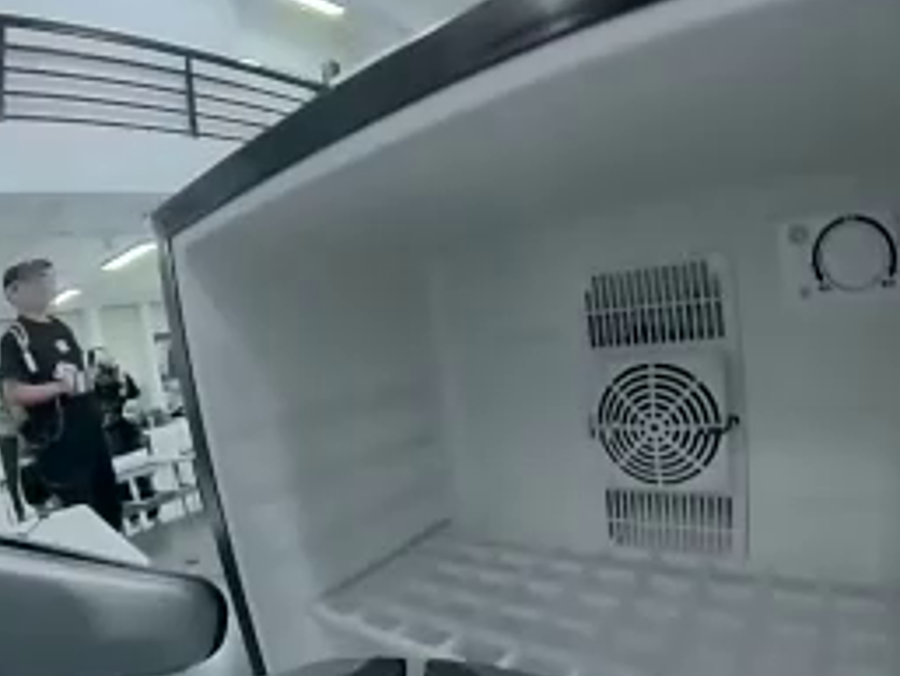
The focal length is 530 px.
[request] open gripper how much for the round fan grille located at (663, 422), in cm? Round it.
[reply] About 8 cm.
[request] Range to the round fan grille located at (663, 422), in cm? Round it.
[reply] About 32 cm.
